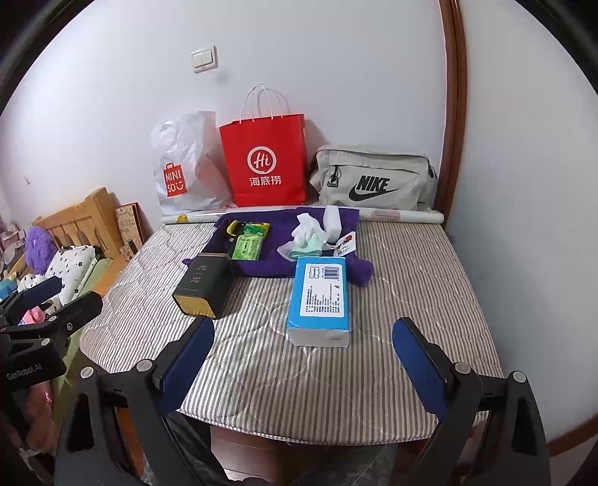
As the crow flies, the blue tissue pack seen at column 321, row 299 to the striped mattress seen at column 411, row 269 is 24.6 centimeters.
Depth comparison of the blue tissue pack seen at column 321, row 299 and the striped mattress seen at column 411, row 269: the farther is the striped mattress.
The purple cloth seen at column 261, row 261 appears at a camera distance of 45.7 centimeters.
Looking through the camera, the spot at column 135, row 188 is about 79.6 centimeters away.
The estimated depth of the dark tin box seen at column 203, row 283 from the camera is 38.0 centimeters.
